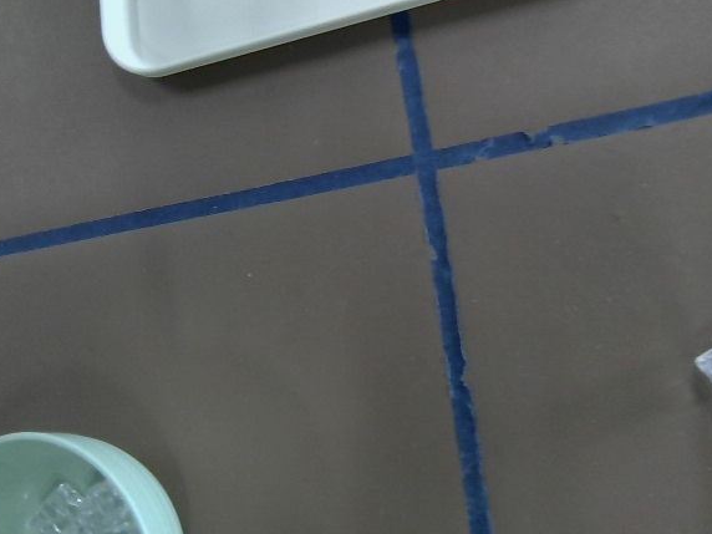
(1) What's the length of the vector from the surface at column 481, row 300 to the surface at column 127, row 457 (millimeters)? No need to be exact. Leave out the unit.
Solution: 185
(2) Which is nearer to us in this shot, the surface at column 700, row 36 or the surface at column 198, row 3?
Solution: surface at column 700, row 36
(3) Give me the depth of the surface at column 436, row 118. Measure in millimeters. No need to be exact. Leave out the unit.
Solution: 279
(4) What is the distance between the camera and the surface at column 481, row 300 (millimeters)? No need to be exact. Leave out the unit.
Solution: 267
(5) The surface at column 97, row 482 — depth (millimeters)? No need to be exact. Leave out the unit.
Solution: 305
